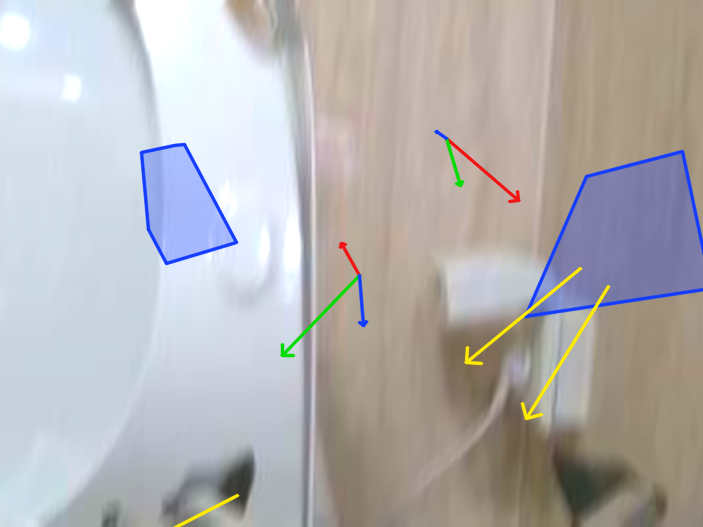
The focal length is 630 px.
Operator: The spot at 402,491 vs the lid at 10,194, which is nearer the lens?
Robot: lid at 10,194
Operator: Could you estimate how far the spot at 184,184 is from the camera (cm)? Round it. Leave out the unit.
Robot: 33
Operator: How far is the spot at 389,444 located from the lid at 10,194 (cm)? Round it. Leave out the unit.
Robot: 37
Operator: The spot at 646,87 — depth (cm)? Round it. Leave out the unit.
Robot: 51
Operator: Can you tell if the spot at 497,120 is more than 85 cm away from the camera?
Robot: No
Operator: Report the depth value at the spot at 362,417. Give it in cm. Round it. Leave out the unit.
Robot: 61
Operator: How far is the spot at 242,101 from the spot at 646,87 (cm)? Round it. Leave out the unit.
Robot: 35
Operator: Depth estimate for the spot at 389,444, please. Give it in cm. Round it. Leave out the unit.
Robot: 61
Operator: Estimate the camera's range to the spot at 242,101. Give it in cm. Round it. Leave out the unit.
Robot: 34
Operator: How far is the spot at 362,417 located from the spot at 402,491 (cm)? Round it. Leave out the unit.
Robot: 7
